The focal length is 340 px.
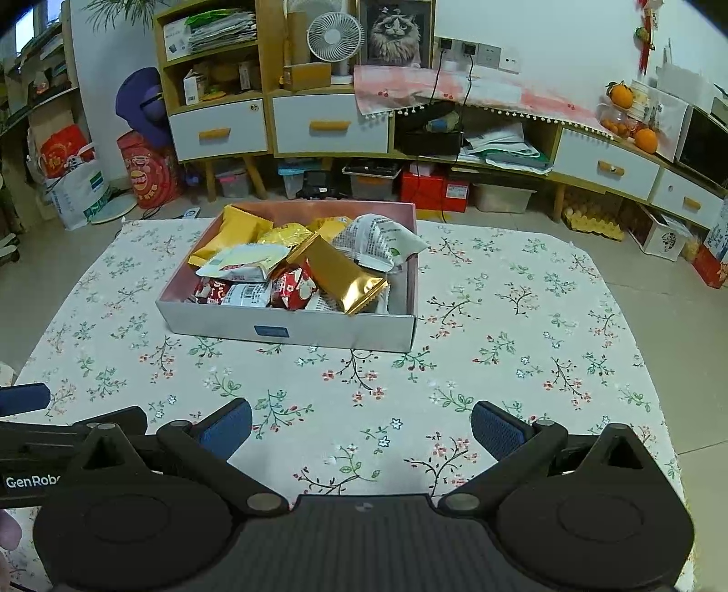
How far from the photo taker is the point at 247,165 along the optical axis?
1.06 m

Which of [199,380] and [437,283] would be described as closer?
[199,380]

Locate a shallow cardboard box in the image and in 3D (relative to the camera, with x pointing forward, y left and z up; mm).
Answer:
(319, 330), at (289, 40, -7)

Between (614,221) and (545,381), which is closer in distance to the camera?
(545,381)

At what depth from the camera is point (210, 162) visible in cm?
104.3

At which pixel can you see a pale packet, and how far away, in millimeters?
(244, 264), 304 millimeters

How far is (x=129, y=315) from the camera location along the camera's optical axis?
340 mm

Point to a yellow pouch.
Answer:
(237, 232)

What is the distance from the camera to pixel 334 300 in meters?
0.30

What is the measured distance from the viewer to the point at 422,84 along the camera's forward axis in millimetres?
816

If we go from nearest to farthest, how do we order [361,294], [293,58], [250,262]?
[361,294] → [250,262] → [293,58]

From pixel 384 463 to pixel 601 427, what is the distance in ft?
0.67

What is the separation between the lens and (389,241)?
11.98 inches

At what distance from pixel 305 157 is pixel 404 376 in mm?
1048

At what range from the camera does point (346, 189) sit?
1132 mm

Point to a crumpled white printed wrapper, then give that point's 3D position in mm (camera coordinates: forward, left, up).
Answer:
[378, 242], at (282, -11, 68)

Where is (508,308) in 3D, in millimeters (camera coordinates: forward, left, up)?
(345, -155, 14)

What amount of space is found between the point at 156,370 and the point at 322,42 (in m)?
1.08

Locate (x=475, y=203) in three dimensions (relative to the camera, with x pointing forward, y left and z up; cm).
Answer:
(110.8, -39.0, 42.0)

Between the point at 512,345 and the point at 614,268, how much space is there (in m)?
0.98

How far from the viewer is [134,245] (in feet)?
1.45

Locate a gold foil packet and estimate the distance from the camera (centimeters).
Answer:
(346,278), 28.1 centimeters
